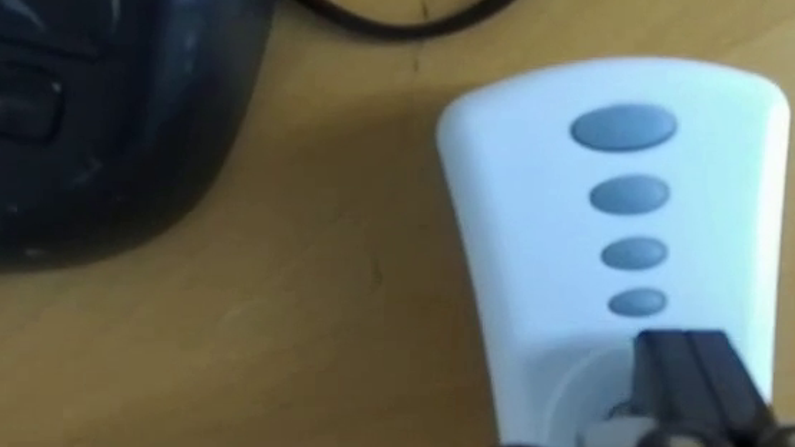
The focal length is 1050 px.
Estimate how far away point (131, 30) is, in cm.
16.2
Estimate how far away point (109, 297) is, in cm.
20.4
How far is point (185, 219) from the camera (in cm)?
20.3
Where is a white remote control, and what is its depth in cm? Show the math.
Pixel: (612, 154)
Endpoints: (472, 279), (781, 214)
Apparent size = sqrt((781 - 472)^2 + (279 - 214)^2) = 316 px
Real size ≈ 5.4 cm
Distance from the camera = focal length * real size / apparent size = 1050 * 5.4 / 316 = 17.9 cm
